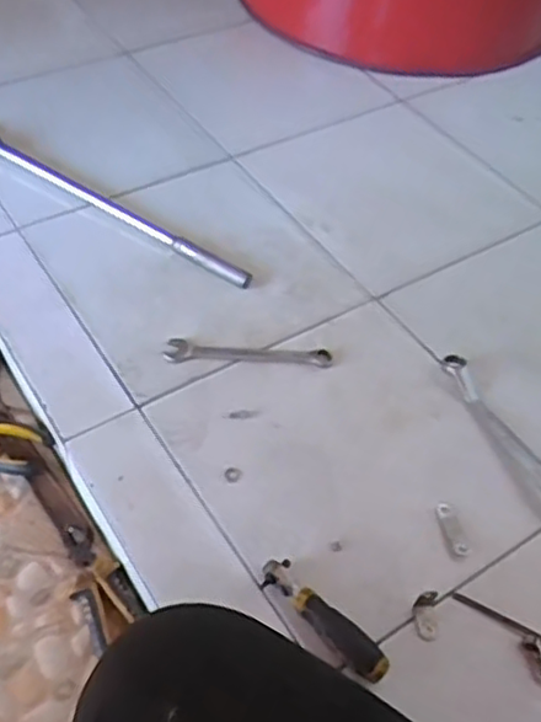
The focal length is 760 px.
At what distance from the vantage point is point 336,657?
599mm

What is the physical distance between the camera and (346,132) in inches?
46.65

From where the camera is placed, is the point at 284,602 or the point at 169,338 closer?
the point at 284,602

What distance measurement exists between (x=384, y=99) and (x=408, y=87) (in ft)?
0.14

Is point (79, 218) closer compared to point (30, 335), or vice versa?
point (30, 335)

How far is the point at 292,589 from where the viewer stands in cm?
63.2

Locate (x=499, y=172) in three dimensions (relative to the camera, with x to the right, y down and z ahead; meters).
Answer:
(0.339, -0.279, 1.142)

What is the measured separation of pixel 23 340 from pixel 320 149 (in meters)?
0.57

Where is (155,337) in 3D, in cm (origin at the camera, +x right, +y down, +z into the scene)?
(-12.3, -2.5, 81.4)

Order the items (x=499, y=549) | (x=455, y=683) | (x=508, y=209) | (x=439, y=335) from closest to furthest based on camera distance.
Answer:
1. (x=455, y=683)
2. (x=499, y=549)
3. (x=439, y=335)
4. (x=508, y=209)

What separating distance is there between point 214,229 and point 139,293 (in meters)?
0.18

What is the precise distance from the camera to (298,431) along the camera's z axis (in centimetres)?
74.5

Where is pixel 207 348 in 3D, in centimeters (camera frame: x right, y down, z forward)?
(-6.7, -1.3, 80.3)

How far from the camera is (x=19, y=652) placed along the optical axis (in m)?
0.66

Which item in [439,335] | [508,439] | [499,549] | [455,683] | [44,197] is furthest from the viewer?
[44,197]

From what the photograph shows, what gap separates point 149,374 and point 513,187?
0.65 meters

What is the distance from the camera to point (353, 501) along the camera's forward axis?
0.71 meters

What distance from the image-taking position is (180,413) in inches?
29.48

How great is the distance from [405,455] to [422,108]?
2.228 ft

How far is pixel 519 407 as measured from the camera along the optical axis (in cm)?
81.2

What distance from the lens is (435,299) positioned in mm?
912

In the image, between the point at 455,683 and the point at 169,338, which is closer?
the point at 455,683

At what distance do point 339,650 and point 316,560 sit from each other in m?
0.09
